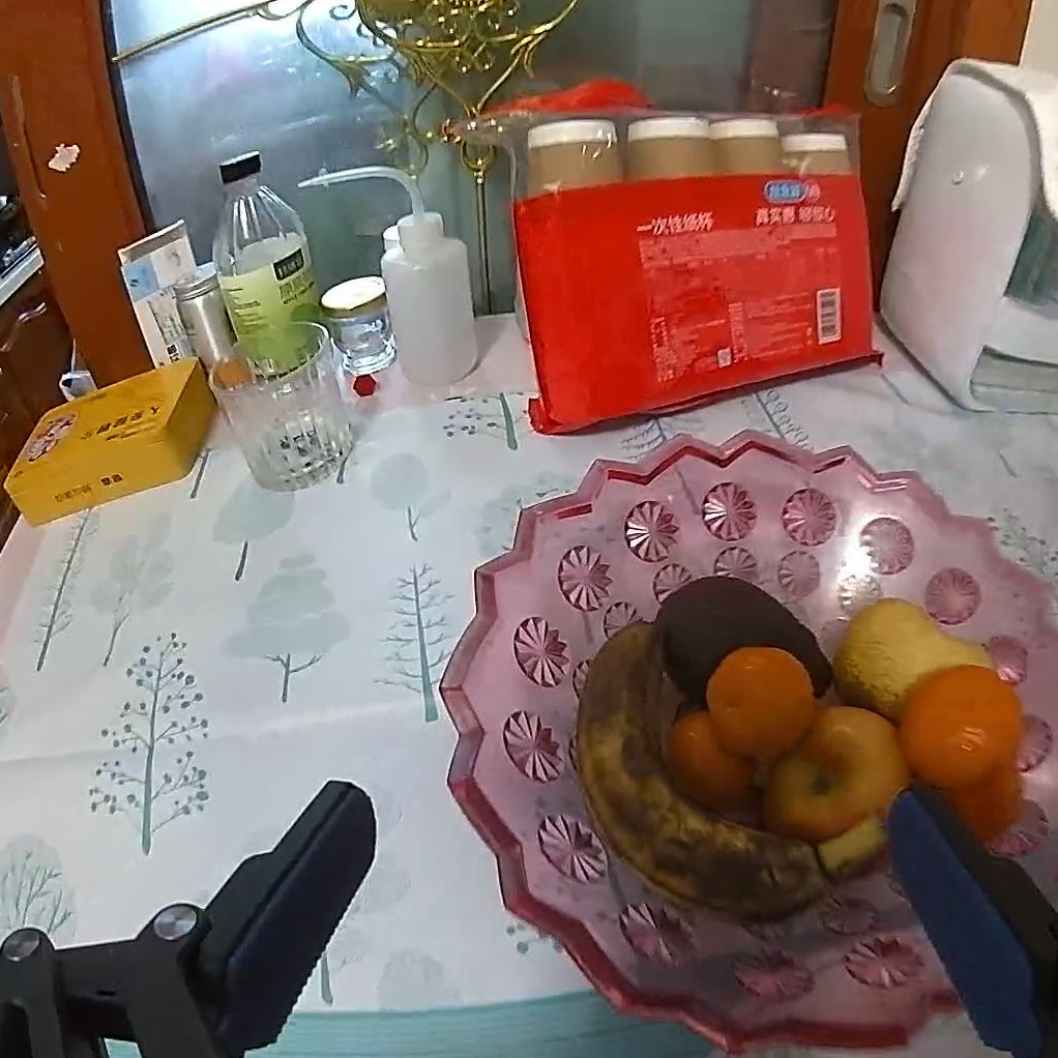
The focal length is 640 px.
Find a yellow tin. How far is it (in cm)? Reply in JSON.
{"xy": [110, 439], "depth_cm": 34.0}
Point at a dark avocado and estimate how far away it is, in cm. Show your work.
Location: (731, 625)
Edge pixels: (659, 646), (812, 631)
Apparent size = √((812 − 659)² + (646 − 631)²) = 154 px
Actual size ≈ 6.8 cm
Distance = focal length × actual size ÷ apparent size = 640 × 6.8 ÷ 154 = 28.3 cm
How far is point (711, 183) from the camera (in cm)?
32.9
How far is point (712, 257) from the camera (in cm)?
35.5
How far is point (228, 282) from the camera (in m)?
0.34
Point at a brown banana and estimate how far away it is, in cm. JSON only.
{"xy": [658, 822], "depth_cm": 20.9}
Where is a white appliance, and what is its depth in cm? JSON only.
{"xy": [1041, 253], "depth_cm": 33.3}
